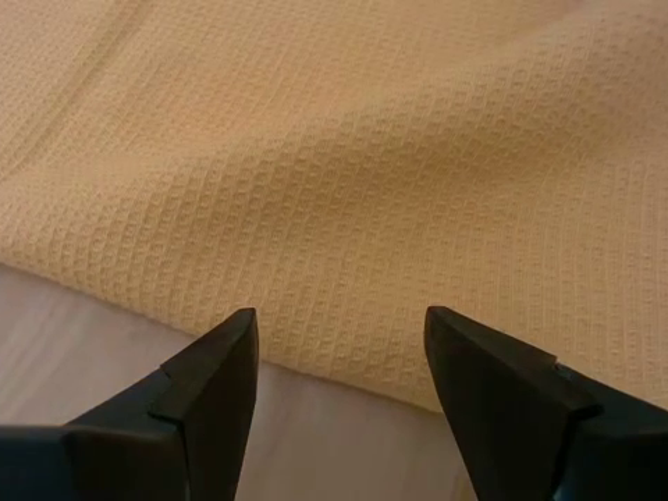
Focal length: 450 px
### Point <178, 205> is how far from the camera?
125mm

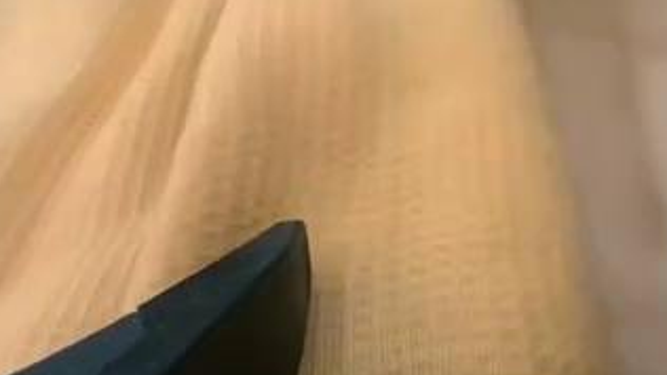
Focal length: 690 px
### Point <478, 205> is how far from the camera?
124mm

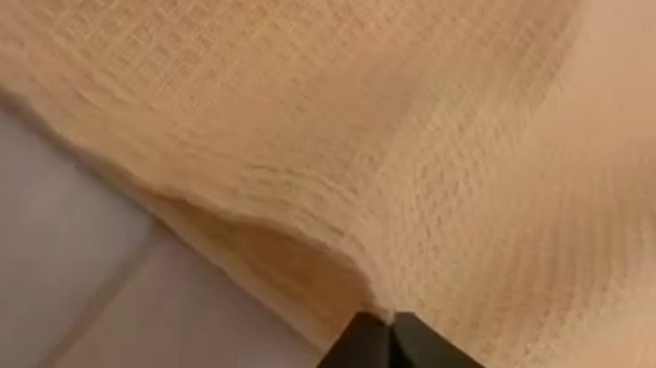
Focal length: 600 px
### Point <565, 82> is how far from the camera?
179mm

